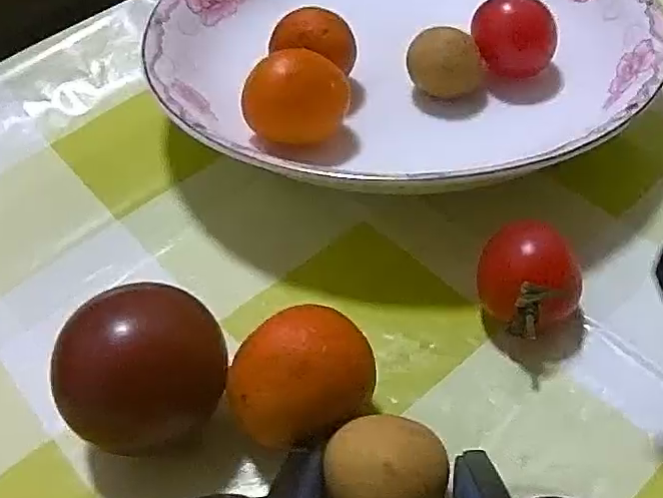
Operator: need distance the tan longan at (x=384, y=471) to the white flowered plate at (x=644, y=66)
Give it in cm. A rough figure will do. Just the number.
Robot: 16
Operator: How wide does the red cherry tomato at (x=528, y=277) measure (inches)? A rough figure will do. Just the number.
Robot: 1
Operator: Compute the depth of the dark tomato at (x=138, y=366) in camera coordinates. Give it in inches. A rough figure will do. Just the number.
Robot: 6
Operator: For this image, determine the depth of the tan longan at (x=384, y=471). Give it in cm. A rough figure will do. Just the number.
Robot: 15
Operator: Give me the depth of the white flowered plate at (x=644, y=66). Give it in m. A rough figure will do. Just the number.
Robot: 0.22
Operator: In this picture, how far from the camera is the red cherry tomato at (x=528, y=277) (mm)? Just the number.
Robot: 182
